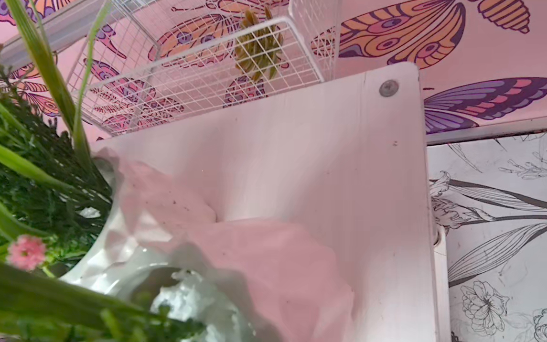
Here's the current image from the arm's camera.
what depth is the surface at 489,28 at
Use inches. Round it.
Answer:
approximately 16 in
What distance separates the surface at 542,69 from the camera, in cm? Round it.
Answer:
approximately 44 cm
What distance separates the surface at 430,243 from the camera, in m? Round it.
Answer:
approximately 0.16 m
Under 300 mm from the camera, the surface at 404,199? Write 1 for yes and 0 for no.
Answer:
1
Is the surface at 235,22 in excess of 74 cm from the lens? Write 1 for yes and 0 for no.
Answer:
0
